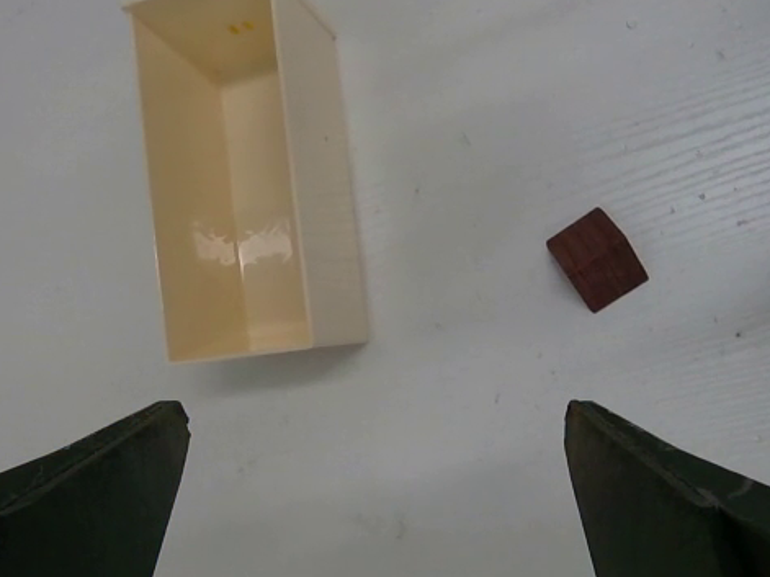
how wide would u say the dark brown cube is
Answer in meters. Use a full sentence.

The real width of the dark brown cube is roughly 0.029 m.

